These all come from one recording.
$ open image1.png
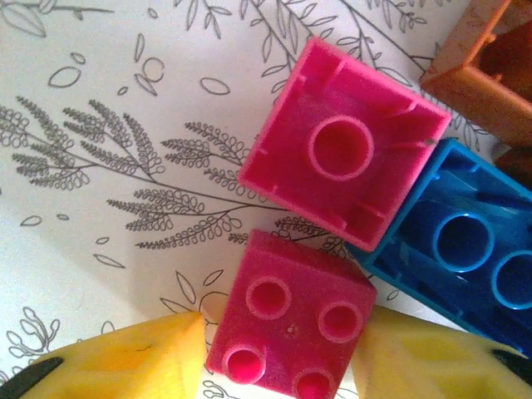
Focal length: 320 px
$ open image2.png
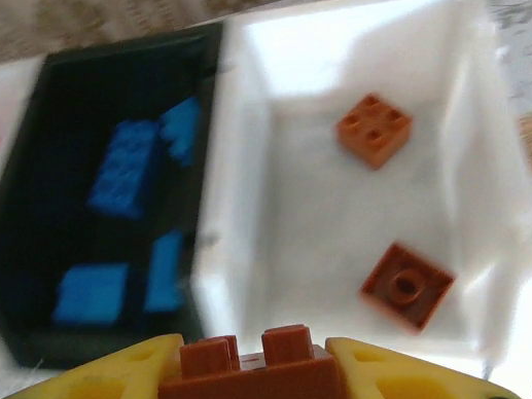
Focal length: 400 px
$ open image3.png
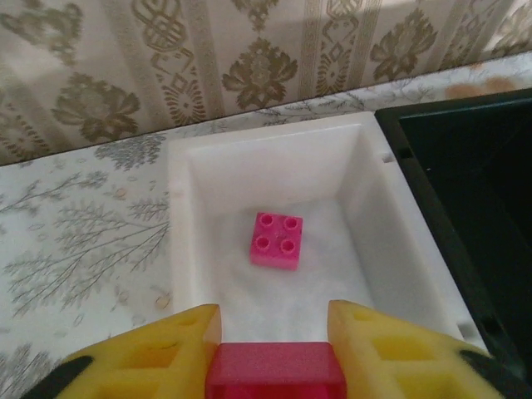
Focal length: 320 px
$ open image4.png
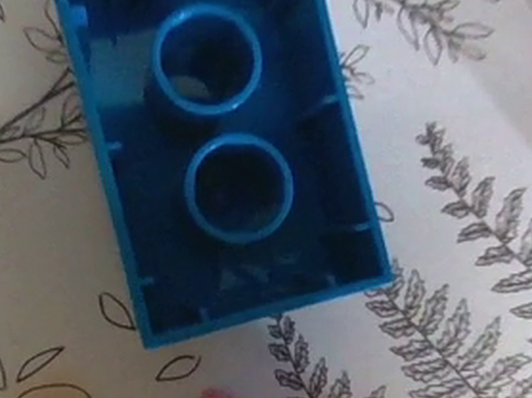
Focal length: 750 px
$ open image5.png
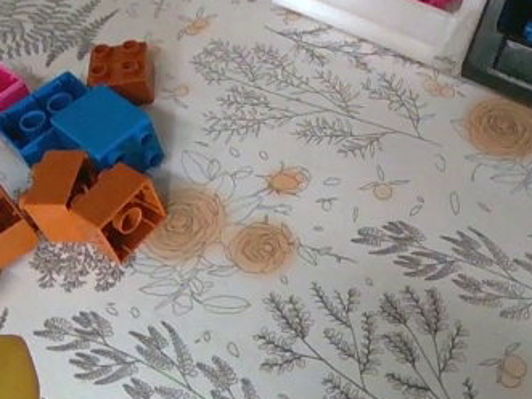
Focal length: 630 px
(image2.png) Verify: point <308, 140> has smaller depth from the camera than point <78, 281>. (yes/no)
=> No.
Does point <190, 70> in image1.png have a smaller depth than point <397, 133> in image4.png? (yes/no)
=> Yes.
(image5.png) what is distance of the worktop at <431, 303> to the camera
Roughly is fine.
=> 11 inches.
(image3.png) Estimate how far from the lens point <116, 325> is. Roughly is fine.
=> 8 inches.
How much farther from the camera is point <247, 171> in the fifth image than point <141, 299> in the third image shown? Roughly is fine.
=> 4 inches.
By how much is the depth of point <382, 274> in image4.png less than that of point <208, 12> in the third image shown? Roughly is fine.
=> 5 inches.
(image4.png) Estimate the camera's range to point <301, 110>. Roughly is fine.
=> 4 inches.
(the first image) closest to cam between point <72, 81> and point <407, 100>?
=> Point <407, 100>.
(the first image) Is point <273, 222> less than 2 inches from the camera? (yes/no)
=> No.
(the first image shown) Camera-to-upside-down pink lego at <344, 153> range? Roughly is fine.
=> 3 inches.
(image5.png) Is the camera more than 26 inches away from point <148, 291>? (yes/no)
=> No.
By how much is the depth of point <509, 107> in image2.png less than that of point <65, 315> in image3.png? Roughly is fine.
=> 2 inches.
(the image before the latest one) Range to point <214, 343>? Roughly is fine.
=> 4 inches.
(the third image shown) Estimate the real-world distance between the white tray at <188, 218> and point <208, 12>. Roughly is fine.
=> 6 inches.
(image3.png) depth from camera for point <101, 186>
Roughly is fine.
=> 10 inches.
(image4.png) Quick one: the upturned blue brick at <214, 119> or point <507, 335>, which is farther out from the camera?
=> Point <507, 335>.
